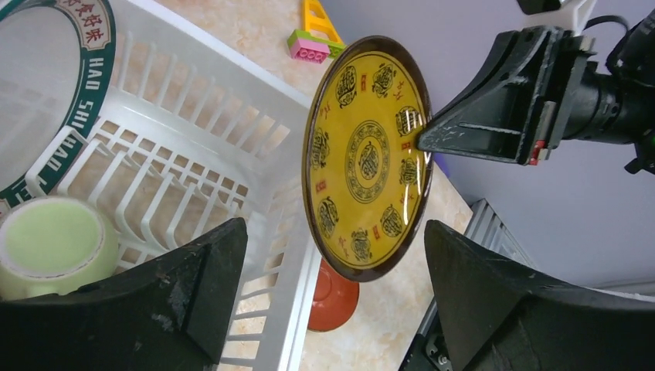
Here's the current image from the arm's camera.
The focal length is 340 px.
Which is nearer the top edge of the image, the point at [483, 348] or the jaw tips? the jaw tips
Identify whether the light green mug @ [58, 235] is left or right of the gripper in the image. left
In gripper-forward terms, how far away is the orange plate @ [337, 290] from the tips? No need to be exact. approx. 4 in
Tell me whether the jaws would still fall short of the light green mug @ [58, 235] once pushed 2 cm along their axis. yep
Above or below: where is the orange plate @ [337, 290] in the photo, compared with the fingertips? below
